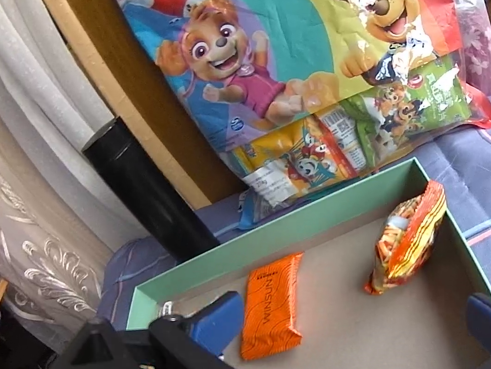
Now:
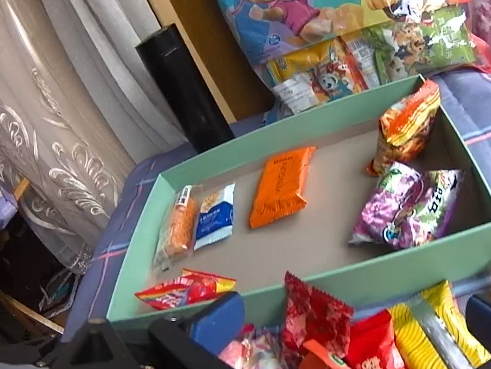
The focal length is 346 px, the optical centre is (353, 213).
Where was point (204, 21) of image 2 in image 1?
[157, 99]
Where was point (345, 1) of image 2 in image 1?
[314, 69]
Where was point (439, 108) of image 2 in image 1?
[445, 215]
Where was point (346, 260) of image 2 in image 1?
out of view
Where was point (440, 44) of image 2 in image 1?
[432, 107]
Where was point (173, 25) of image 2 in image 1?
[119, 119]
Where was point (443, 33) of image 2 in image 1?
[434, 93]
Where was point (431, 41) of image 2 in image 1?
[422, 105]
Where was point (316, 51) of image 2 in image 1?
[287, 134]
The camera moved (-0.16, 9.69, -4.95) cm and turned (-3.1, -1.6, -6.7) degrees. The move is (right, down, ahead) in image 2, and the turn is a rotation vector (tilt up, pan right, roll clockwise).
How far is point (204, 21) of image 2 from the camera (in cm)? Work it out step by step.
In image 1: (157, 99)
Lens distortion: too large to triangulate
Estimated depth ≈ 45.3 cm
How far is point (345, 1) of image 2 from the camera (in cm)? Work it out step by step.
In image 1: (314, 69)
Lens distortion: too large to triangulate
Estimated depth ≈ 37.4 cm
